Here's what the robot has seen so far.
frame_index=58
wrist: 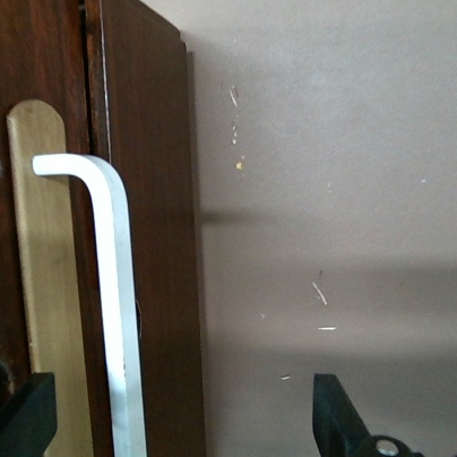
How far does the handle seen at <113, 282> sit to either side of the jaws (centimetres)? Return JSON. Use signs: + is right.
{"right_cm": -2.4}
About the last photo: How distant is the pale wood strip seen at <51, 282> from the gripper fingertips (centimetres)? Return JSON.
{"value_cm": 6.3}
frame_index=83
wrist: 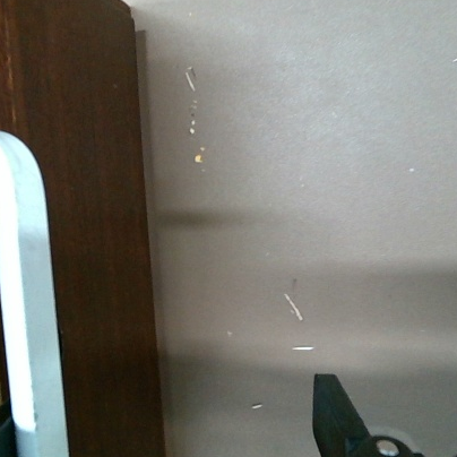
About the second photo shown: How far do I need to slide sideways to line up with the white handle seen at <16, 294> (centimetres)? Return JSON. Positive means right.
{"right_cm": -4.1}
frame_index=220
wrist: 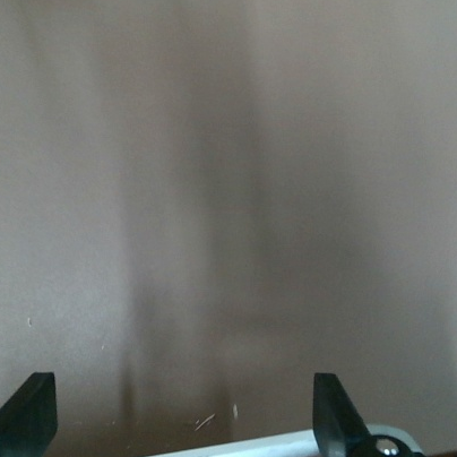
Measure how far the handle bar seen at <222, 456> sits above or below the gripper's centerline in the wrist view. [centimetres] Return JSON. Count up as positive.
{"up_cm": -5.2}
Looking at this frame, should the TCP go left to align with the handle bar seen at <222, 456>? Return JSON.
{"value": false}
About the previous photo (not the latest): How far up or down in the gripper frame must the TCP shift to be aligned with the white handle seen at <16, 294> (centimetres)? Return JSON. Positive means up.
{"up_cm": 4.6}
